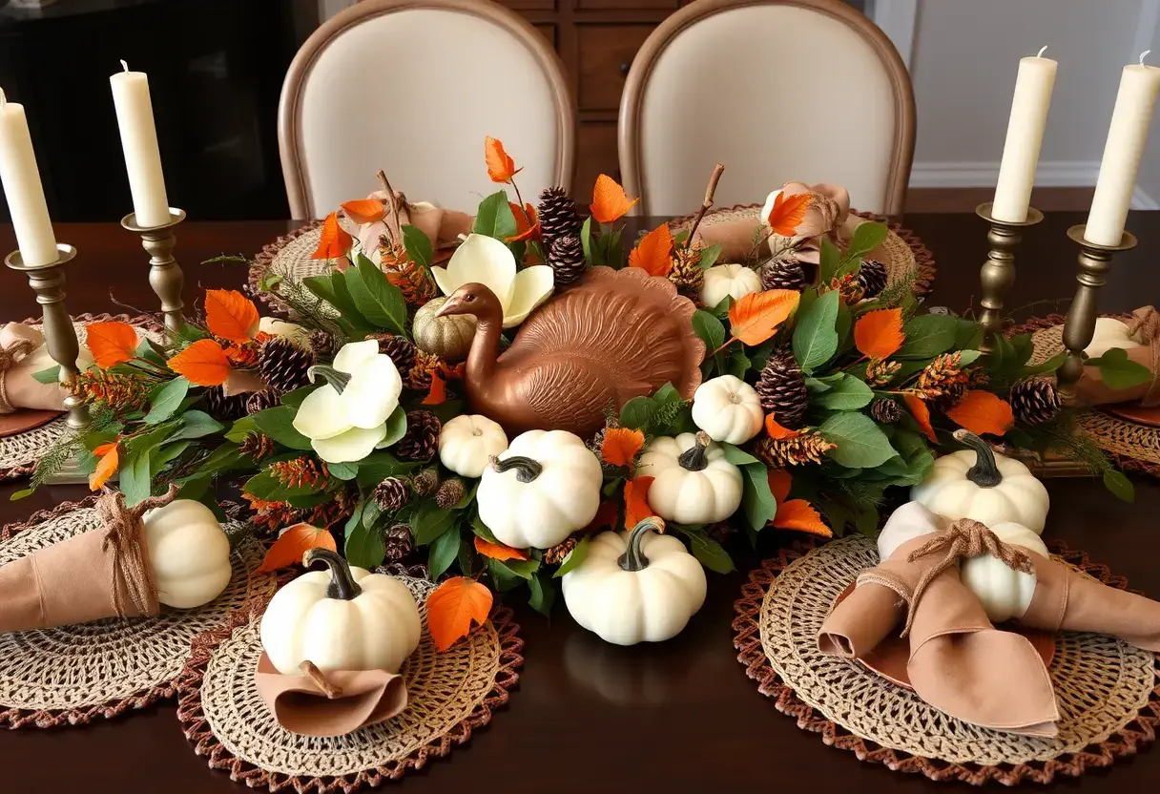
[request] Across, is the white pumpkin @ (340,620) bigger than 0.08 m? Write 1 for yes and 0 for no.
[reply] 1
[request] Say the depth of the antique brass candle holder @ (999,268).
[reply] Roughly 154 cm.
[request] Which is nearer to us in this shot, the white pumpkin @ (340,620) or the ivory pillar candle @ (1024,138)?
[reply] The white pumpkin.
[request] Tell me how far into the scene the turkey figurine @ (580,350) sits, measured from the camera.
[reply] Roughly 147 cm.
